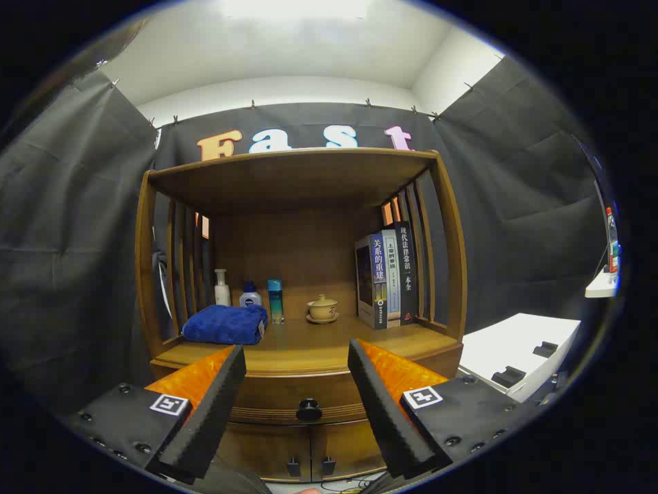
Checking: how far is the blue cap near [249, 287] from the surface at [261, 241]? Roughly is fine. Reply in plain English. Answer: The vector from the blue cap near [249, 287] to the surface at [261, 241] has a length of 183 mm.
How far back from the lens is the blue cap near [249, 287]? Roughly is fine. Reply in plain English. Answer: The distance from the camera to the blue cap near [249, 287] is 643 mm.
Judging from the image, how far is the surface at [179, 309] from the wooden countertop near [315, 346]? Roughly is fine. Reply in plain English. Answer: The straight-line distance between the surface at [179, 309] and the wooden countertop near [315, 346] is 346 mm.
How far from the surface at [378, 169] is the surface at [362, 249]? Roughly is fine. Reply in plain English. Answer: The distance of the surface at [362, 249] from the surface at [378, 169] is about 258 mm.
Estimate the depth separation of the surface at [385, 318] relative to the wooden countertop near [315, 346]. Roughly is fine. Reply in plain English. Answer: In this image, the surface at [385, 318] is behind the wooden countertop near [315, 346] by roughly 89 mm.
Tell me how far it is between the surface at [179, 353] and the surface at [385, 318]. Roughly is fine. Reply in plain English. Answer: The estimated distance from the surface at [385, 318] to the surface at [179, 353] is 486 mm.
